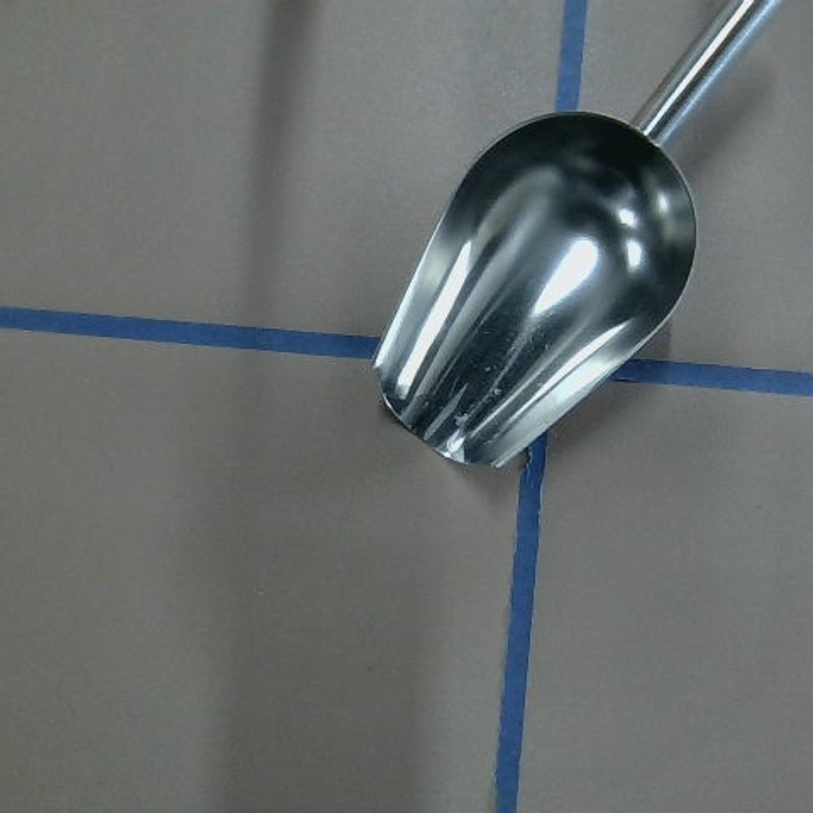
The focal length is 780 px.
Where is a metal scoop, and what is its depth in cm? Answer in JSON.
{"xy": [554, 266], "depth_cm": 32.0}
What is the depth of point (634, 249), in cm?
31.4
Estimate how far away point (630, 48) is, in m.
0.35
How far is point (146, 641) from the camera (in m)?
0.34
